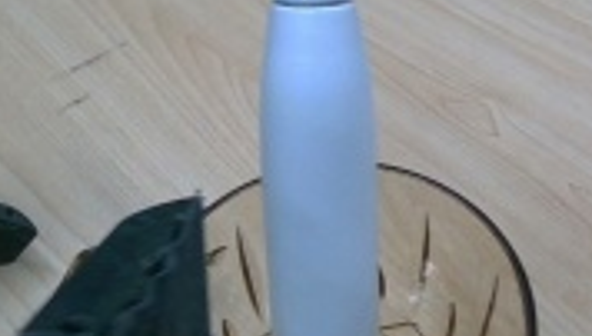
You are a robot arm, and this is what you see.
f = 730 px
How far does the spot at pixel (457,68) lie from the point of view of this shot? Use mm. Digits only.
331
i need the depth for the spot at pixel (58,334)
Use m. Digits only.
0.068
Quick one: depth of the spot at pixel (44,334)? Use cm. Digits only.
6.8
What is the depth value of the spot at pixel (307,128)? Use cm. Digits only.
13.5
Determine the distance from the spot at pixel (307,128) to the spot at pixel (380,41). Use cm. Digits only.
22.2
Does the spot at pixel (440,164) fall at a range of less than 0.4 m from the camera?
yes
